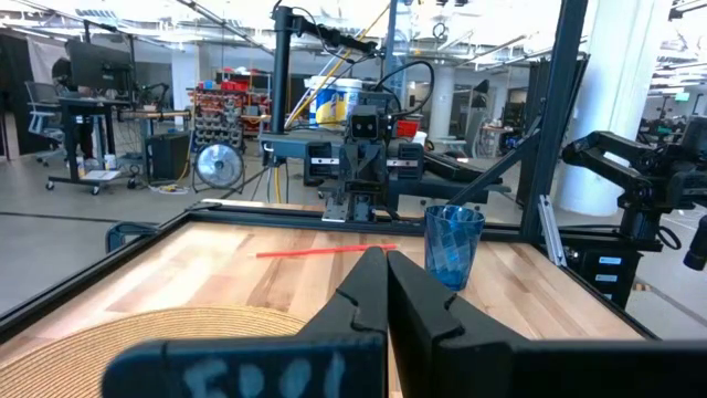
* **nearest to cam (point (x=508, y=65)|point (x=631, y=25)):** Point (x=631, y=25).
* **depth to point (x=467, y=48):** 3.7 metres.
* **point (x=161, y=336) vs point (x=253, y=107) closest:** Point (x=161, y=336).
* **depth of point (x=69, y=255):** 2.0 metres.
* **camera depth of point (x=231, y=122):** 3.3 metres.
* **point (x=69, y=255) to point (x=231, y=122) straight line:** 1.7 metres.
